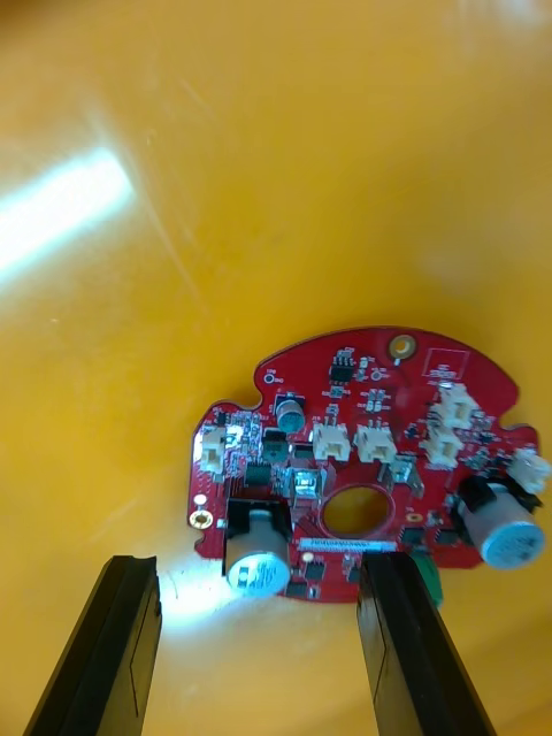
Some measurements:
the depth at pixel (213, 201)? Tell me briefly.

Depth: 10.7 cm.

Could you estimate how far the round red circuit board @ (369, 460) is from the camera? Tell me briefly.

Somewhere near 10.8 cm.

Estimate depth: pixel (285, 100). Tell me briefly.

Its depth is about 10.2 cm.

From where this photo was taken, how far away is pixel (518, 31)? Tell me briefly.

The camera is 10.1 cm from pixel (518, 31).

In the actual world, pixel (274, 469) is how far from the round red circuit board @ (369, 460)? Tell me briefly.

Around 2.5 cm, point to point.

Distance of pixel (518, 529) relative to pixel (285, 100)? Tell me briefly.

I get 11.5 cm.

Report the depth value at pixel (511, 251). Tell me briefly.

It's roughly 11.5 cm from the lens.

